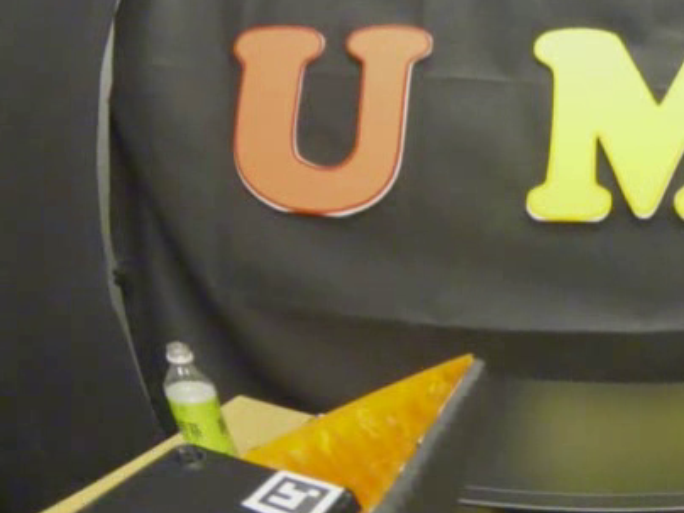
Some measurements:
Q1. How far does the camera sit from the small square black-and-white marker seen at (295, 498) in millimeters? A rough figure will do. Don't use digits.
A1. eighty-seven millimetres

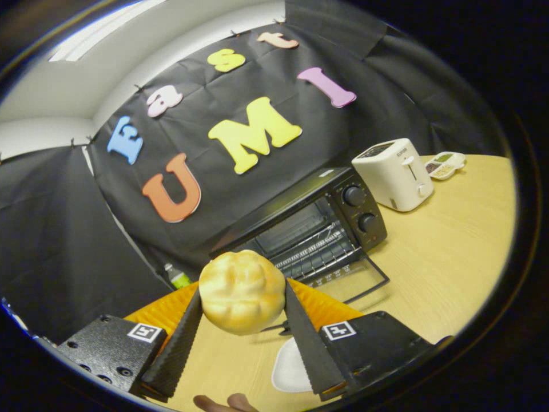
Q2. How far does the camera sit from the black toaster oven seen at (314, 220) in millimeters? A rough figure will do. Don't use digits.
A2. five hundred twenty-one millimetres

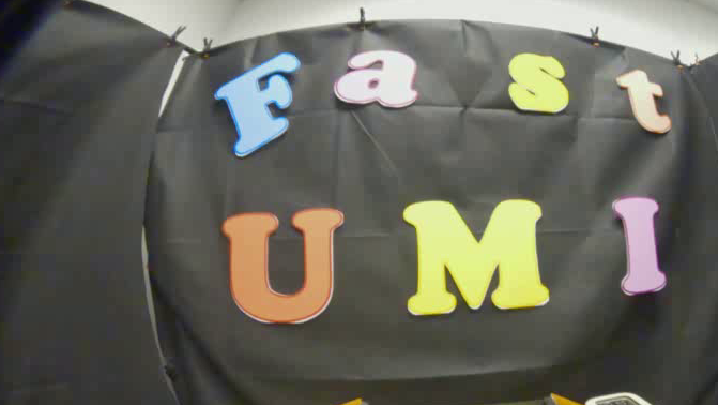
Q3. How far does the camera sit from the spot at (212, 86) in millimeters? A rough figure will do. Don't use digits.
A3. one thousand sixty-two millimetres

